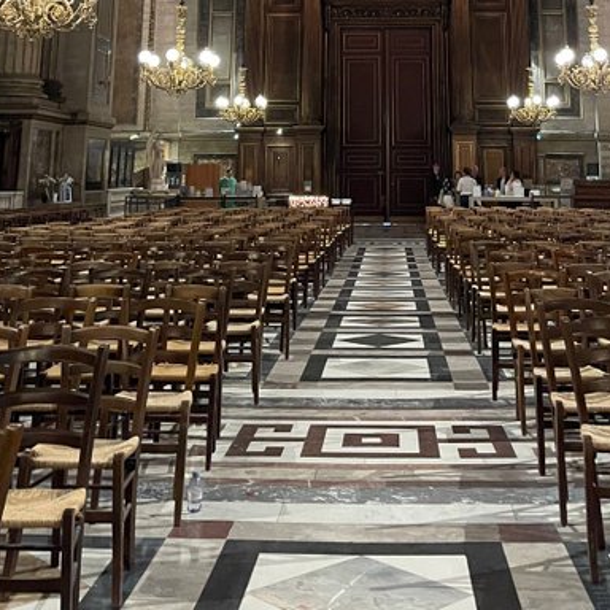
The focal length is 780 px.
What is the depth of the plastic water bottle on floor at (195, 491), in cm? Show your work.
Edges: (195, 470), (194, 513)
Physical span ~ 24.7 cm
Span in pixels = sqrt((195 - 194)**2 + (513 - 470)**2) = 43 px
Depth = focal length * physical span / span in pixels = 780 * 24.7 / 43 = 448.0 cm
